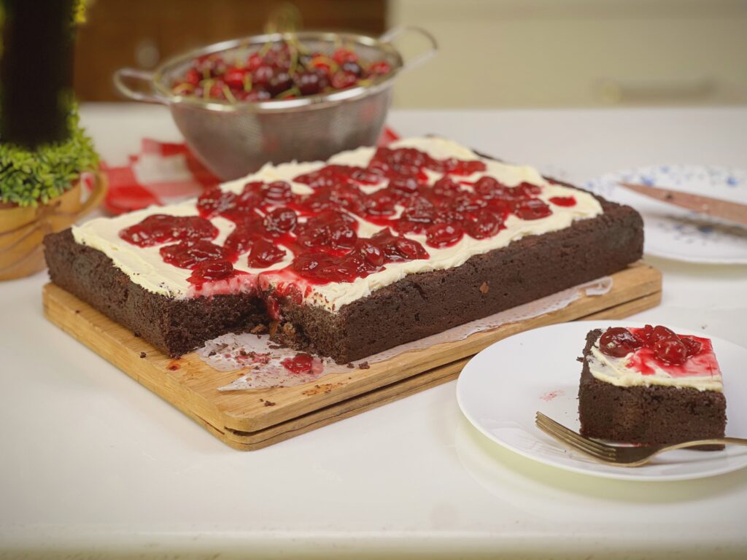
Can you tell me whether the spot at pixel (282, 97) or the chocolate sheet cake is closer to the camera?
Of the spot at pixel (282, 97) and the chocolate sheet cake, the camera is closer to the chocolate sheet cake.
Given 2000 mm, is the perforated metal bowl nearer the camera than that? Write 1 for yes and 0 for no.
1
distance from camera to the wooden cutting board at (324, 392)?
Looking through the camera, the wooden cutting board at (324, 392) is about 822 mm away.
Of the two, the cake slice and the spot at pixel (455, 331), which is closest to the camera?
When the cake slice and the spot at pixel (455, 331) are compared by distance to the camera, the closer is the cake slice.
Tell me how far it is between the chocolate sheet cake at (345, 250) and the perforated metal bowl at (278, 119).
The chocolate sheet cake at (345, 250) and the perforated metal bowl at (278, 119) are 205 mm apart.
